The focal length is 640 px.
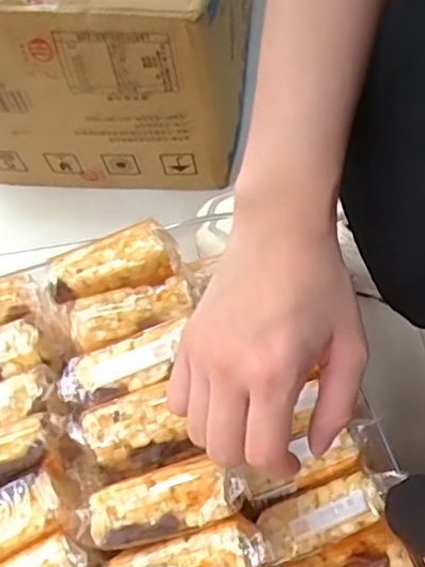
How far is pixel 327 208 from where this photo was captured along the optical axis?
0.30m

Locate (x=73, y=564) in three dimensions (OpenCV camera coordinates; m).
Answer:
(-0.072, 0.147, 0.338)

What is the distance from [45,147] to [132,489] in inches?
14.23

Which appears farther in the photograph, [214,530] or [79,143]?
[79,143]

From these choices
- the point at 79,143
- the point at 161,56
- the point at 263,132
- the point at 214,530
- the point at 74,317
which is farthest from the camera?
the point at 79,143

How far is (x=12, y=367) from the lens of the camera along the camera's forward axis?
40.1 cm

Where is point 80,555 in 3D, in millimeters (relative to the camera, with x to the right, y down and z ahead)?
(-67, 141, 334)

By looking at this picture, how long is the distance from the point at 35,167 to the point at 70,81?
131 millimetres

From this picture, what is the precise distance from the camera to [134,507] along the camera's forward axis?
1.117 feet

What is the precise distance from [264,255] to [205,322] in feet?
0.14

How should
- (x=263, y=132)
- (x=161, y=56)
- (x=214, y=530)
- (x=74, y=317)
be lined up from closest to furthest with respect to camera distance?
1. (x=263, y=132)
2. (x=214, y=530)
3. (x=74, y=317)
4. (x=161, y=56)

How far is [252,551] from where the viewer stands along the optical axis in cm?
33.0

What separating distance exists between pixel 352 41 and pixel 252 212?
9.4 centimetres

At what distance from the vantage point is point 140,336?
0.40m

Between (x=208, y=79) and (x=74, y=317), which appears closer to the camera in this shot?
(x=74, y=317)

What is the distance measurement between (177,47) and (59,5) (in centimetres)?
9.0

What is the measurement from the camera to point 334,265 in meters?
0.29

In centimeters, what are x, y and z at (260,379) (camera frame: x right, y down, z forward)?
(2.1, 4.1, 27.1)

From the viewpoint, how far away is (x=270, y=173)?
0.30 meters

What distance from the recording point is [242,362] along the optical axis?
0.28m

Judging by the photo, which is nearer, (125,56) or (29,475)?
(29,475)

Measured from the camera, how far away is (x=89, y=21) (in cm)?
48.1

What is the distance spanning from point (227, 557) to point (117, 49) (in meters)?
0.37
